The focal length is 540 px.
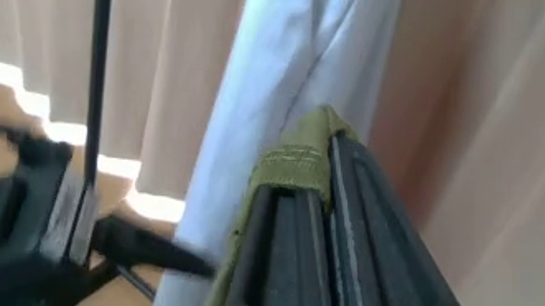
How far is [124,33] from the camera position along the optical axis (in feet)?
3.11

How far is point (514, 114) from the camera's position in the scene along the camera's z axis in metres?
0.67

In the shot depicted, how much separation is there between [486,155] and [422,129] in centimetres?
9.2

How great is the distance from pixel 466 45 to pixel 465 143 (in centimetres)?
13.7

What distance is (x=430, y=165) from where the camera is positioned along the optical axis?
0.76 meters

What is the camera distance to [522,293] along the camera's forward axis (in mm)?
780

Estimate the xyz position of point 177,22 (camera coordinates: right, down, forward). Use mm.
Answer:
(-149, -206, 853)

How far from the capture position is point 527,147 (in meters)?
0.68

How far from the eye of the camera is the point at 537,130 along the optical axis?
0.66 m

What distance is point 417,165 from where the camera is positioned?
77.6 cm

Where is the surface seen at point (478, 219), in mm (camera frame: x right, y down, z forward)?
(297, 96, 762)

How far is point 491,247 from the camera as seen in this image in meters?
0.77

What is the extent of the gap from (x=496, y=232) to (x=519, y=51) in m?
0.27

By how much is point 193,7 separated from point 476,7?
417 mm

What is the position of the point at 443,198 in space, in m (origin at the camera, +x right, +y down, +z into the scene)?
(0.251, 0.066, 0.776)

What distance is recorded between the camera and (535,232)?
724 millimetres
